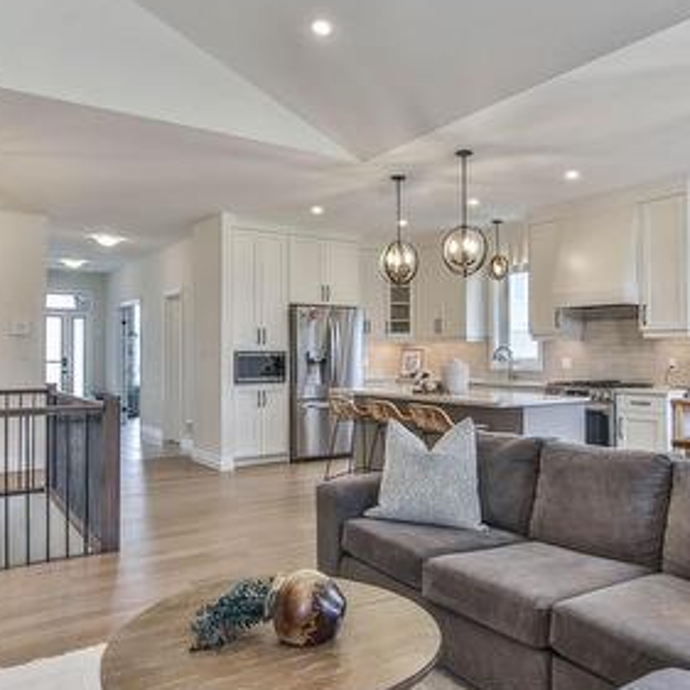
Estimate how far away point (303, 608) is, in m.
1.757
